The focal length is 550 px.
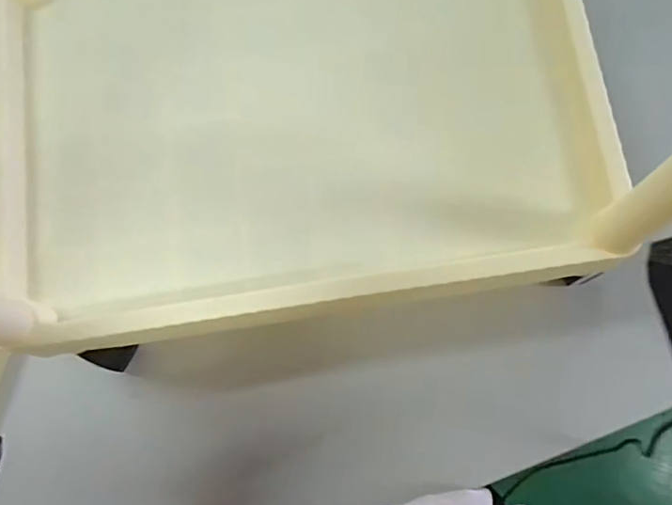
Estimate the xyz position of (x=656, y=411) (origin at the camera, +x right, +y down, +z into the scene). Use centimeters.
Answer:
(27.7, 13.8, 44.7)

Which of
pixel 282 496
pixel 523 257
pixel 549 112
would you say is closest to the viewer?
pixel 523 257

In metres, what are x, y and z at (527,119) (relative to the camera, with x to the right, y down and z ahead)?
(0.157, -0.106, 0.442)

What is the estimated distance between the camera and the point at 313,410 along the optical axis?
1.639 ft

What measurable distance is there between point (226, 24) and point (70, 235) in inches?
8.17

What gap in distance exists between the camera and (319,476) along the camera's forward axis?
1.586ft

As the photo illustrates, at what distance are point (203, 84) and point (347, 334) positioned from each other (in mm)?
243

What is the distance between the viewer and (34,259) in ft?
1.46

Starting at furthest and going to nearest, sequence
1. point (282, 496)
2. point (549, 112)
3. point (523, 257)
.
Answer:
point (282, 496) > point (549, 112) > point (523, 257)

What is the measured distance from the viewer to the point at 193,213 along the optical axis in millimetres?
455

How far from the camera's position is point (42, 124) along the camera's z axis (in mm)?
471

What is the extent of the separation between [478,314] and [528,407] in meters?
0.10

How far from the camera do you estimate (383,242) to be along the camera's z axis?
46.5cm

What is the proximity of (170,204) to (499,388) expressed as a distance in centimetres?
33.2

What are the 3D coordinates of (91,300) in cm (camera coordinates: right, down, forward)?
(-18.1, 3.8, 43.1)

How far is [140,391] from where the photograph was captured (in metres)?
0.53

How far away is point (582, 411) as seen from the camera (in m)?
0.48

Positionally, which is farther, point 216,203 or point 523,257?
point 216,203

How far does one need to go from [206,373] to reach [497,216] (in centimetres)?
30.1

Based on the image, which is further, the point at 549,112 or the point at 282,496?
the point at 282,496

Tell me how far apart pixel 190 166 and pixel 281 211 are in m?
0.08

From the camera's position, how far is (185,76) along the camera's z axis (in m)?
0.46

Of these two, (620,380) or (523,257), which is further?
(620,380)
